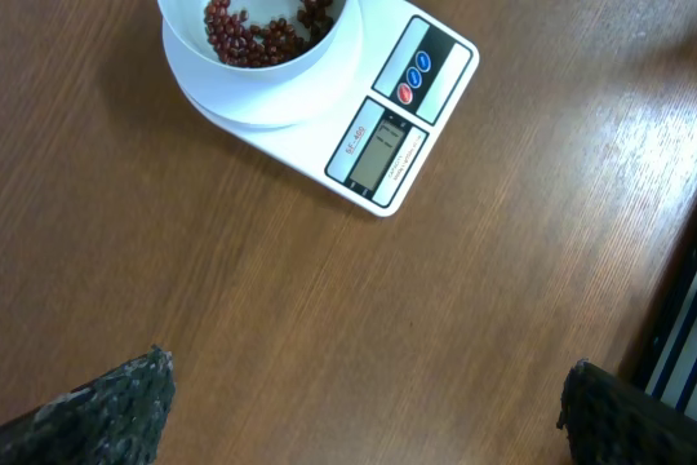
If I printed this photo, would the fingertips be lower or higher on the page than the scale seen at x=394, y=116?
Lower.
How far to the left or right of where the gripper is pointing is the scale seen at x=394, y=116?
Right 15 mm.
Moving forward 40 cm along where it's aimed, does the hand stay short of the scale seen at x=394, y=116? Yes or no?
No.
